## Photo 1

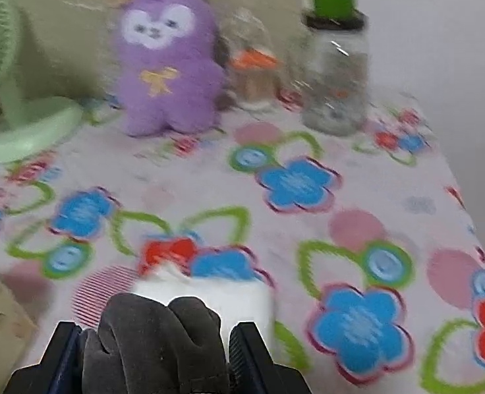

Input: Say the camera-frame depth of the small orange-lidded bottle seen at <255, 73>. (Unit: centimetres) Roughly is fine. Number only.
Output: 50
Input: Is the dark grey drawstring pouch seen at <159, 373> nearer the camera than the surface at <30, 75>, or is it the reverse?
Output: dark grey drawstring pouch seen at <159, 373>
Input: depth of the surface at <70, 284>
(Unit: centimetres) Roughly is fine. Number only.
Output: 32
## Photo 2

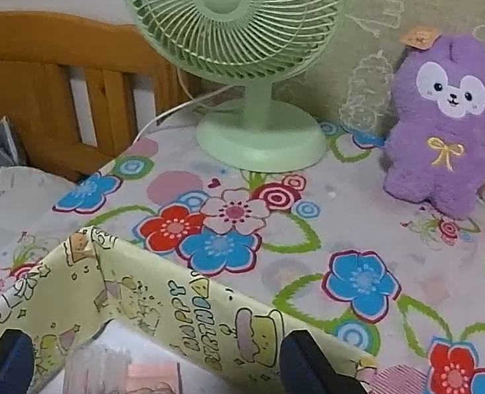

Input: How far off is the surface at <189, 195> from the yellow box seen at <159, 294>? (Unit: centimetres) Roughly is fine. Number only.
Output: 21
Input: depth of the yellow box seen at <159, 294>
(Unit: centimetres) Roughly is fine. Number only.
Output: 24
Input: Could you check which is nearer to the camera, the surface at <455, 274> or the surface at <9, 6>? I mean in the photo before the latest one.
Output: surface at <455, 274>
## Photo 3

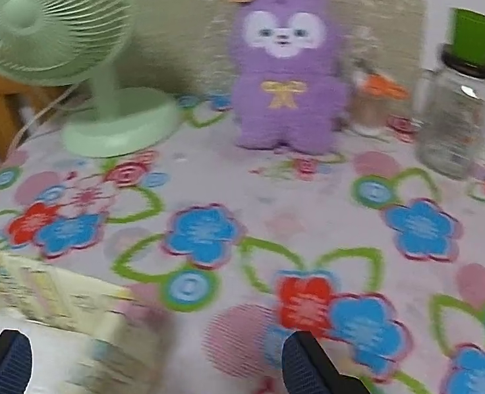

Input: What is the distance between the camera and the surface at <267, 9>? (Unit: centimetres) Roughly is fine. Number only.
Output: 45
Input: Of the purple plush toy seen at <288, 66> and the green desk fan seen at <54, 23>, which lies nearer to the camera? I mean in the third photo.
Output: green desk fan
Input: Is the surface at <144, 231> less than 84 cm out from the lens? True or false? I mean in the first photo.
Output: True.
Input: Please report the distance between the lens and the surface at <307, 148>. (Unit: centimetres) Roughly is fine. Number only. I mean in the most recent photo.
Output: 47
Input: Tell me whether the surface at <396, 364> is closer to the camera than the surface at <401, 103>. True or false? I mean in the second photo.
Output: True.
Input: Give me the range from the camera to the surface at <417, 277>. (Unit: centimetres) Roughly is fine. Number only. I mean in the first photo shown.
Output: 31
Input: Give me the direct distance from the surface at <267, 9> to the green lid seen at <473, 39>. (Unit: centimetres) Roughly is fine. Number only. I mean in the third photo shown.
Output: 24
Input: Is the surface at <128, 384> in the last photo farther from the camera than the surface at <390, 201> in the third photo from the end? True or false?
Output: False.
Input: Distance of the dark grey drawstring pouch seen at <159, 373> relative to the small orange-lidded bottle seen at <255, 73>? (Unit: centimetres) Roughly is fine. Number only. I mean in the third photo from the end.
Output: 46
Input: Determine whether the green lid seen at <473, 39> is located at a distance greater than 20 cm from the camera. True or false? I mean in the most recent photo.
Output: True.
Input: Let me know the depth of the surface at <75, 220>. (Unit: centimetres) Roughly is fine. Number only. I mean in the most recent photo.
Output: 40
